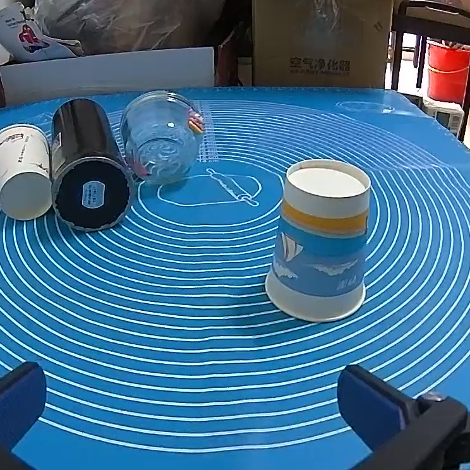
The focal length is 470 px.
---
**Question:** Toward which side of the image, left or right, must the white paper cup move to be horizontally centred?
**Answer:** left

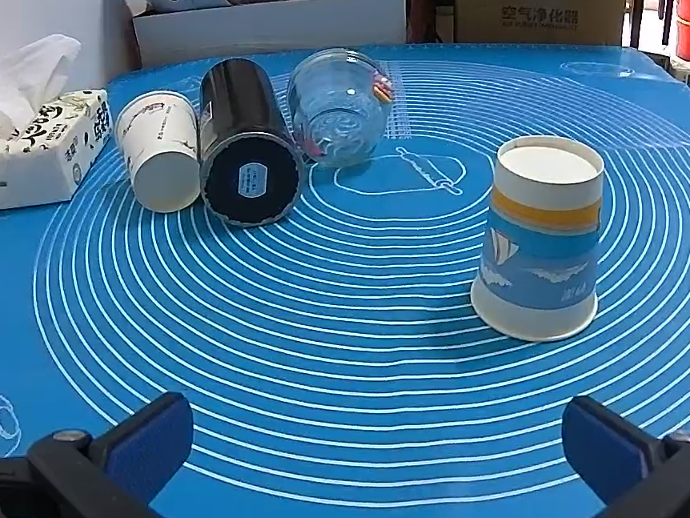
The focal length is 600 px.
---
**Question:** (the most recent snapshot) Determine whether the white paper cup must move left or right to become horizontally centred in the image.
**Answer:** left

